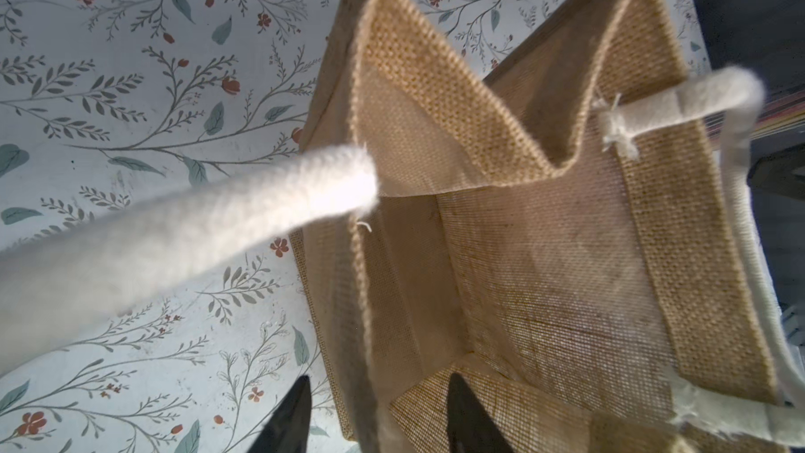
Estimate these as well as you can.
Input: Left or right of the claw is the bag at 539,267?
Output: right
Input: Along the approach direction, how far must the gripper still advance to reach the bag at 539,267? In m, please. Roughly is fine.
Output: Roughly 0.10 metres.
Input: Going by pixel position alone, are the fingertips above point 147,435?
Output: Yes.
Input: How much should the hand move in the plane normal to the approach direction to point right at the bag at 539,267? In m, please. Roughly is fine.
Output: 0.11 metres to the right, 0.03 metres down.
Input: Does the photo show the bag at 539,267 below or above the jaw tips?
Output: Above.
